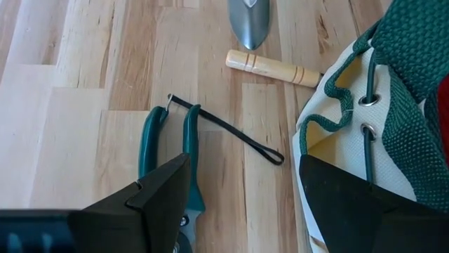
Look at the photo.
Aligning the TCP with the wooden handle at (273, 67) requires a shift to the right.
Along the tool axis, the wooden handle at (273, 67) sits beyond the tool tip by 14 centimeters.
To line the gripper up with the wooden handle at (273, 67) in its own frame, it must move 3 centimeters up.
